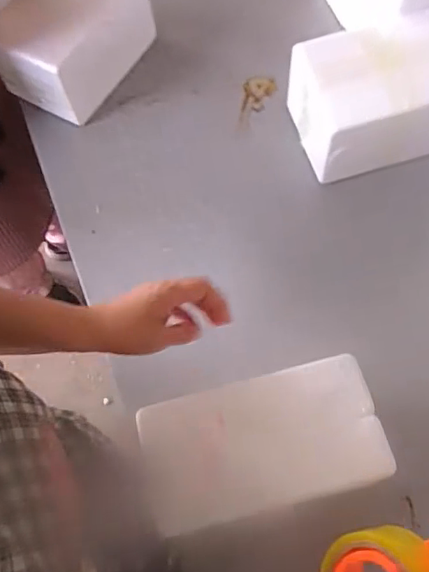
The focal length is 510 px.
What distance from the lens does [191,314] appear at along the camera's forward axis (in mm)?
553

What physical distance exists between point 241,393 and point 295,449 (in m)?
0.074

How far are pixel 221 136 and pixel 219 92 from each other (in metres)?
0.087

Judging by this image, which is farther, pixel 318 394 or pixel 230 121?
pixel 230 121

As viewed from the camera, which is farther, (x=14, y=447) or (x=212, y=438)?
(x=212, y=438)

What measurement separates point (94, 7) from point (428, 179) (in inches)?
22.06

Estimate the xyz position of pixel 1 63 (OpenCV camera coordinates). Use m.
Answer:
(-0.331, -0.341, 0.805)

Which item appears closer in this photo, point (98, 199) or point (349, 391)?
point (349, 391)

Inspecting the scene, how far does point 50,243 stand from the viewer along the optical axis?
5.110 feet

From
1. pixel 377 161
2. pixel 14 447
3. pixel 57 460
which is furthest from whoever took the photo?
pixel 377 161

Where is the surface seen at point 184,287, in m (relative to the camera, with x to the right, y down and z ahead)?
(-0.030, 0.003, 0.500)

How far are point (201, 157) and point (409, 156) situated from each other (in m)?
0.307

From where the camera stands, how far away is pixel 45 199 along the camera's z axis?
3.702 ft

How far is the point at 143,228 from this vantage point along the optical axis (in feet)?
2.515

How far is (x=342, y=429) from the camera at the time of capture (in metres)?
0.481

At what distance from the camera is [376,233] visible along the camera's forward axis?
72.2 centimetres

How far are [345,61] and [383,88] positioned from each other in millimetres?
66

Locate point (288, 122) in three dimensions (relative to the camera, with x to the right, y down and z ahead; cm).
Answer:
(11.3, -24.7, 79.8)

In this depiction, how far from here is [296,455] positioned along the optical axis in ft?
1.586

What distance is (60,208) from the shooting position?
30.05 inches

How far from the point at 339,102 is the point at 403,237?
0.662 ft

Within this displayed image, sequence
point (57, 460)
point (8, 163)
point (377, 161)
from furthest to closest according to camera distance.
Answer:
point (8, 163) → point (377, 161) → point (57, 460)

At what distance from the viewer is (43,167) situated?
79.9 cm
